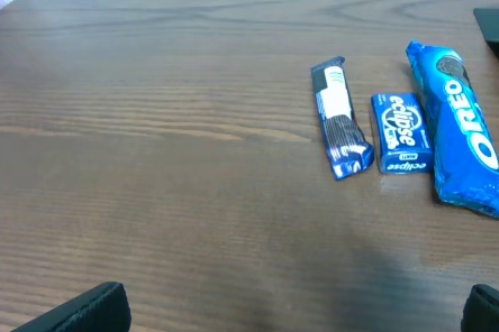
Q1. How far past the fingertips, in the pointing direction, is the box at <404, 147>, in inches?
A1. 7.2 in

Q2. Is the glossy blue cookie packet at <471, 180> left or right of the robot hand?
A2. Right

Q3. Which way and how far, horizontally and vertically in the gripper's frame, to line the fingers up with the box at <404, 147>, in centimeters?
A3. Right 8.3 cm, then down 2.9 cm

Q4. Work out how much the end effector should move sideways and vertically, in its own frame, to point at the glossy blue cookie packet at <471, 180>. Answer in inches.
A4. Right 4.5 in, then down 1.3 in

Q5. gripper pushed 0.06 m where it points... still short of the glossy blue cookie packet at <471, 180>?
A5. Yep

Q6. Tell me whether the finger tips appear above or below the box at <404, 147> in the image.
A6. Below

